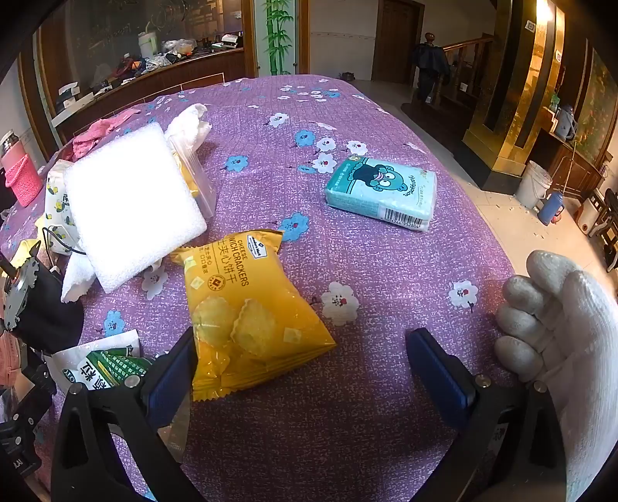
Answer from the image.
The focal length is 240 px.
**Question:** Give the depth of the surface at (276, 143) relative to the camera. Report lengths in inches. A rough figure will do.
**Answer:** Roughly 9 in from the viewpoint.

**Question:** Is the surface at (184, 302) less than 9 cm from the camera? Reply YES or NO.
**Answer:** NO.

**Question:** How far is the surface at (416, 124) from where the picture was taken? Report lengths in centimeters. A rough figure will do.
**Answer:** The camera is 215 cm from the surface at (416, 124).

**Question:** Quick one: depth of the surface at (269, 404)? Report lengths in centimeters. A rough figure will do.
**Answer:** About 9 cm.

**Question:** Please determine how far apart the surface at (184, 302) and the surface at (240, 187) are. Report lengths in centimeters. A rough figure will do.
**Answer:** It's about 10 cm.

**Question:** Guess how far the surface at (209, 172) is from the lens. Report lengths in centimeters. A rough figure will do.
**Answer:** Roughly 19 cm from the viewpoint.

